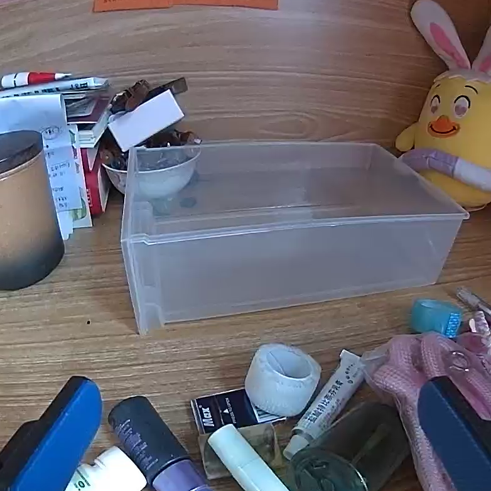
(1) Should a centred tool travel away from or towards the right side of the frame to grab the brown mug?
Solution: away from
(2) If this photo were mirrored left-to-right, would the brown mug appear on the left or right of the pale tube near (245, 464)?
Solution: right
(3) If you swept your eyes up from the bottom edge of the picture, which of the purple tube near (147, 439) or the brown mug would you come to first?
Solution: the purple tube
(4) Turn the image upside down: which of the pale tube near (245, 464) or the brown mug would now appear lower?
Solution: the brown mug
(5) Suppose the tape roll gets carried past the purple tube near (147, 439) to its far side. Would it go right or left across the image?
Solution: left
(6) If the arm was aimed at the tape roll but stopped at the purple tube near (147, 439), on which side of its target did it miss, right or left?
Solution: left
